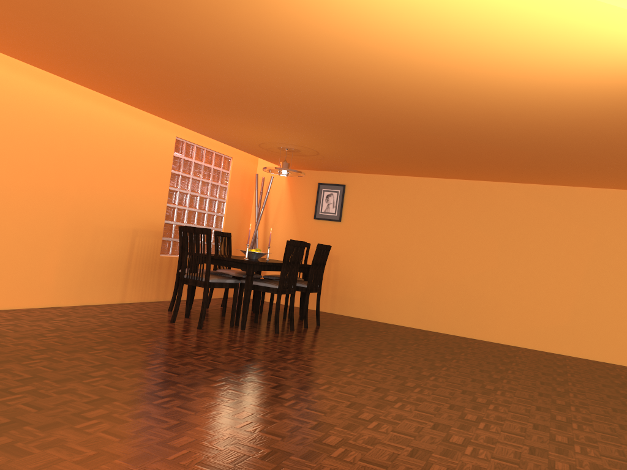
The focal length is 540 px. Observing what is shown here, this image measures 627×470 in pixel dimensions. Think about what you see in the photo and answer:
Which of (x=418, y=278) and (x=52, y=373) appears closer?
(x=52, y=373)

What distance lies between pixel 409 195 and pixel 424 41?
3.94 metres

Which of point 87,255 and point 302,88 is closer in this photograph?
point 302,88

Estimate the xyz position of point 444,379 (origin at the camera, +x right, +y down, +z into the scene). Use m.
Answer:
(0.87, 0.96, 3.60)

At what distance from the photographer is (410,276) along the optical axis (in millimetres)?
6185

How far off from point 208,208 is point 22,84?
2578 millimetres

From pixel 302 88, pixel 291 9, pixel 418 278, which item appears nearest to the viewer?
pixel 291 9

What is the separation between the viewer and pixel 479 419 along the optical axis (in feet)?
8.97

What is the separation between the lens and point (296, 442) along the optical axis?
2087 mm

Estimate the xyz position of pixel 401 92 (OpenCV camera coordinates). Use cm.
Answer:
(52, -83, 316)

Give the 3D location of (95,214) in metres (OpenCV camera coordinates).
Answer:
(-1.91, -0.18, 4.75)

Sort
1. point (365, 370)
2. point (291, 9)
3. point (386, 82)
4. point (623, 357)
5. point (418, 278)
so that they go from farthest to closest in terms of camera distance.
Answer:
point (418, 278)
point (623, 357)
point (365, 370)
point (386, 82)
point (291, 9)

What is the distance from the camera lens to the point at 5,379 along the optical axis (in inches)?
95.0

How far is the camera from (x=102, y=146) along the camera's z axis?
187 inches

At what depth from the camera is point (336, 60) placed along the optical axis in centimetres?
277

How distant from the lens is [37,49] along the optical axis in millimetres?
3223

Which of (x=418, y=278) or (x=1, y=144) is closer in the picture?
(x=1, y=144)

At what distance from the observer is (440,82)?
2906 millimetres

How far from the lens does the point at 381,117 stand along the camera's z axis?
3.78 meters

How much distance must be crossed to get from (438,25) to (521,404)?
7.21 feet

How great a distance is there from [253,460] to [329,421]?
1.96 feet

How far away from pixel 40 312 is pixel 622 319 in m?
5.23

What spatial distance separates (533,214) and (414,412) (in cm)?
367
